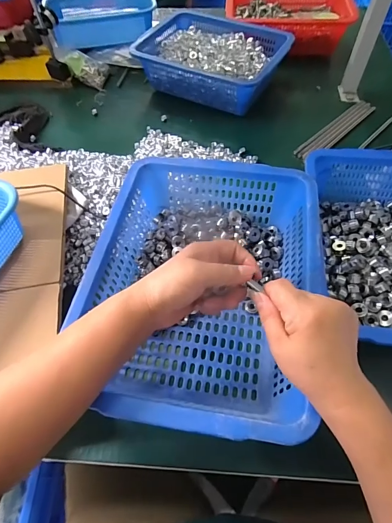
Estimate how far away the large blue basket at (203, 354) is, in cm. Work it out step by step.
Opposite edges: (196, 160), (196, 433)
True size ≈ 36.6 cm
Size in pixels = 433 − 160 = 273 px
Focal length ≈ 330 px
Distance from the camera = focal length × true size / size in pixels = 330 × 36.6 / 273 = 44.2 cm
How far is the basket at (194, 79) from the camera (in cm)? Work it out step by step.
Opposite edges: (140, 36), (272, 76)
True size ≈ 32.0 cm
Size in pixels = √((272 − 140)² + (76 − 36)²) = 138 px
Distance from the camera = focal length × true size / size in pixels = 330 × 32.0 / 138 = 76.5 cm
